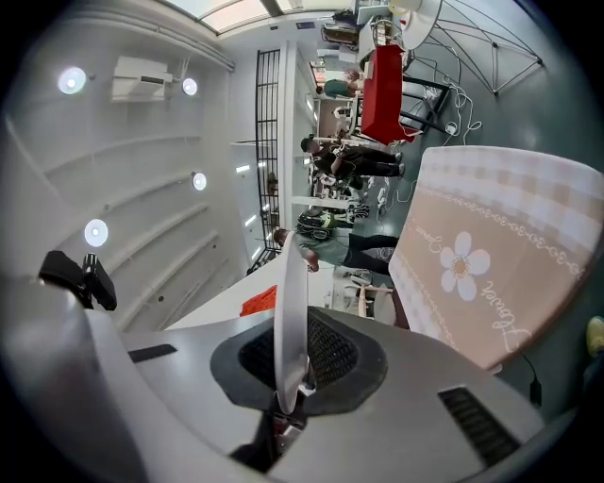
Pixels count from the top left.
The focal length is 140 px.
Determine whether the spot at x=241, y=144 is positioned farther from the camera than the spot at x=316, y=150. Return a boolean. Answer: True
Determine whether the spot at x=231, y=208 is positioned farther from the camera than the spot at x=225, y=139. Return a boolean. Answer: True
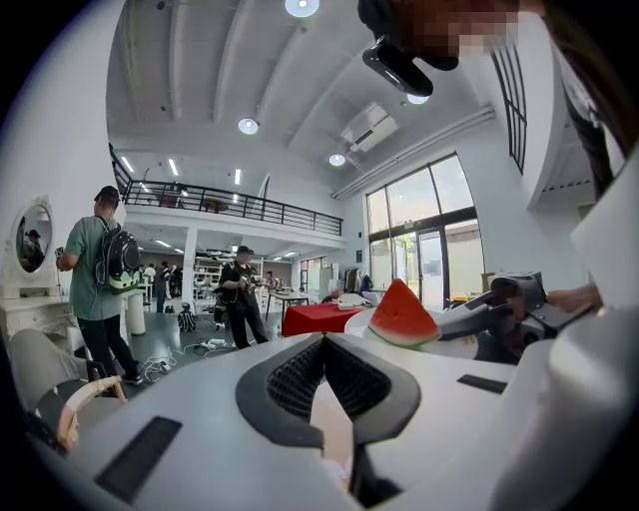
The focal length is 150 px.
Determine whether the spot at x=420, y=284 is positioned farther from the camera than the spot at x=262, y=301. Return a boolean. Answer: False
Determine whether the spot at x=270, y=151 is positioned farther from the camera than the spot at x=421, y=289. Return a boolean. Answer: True
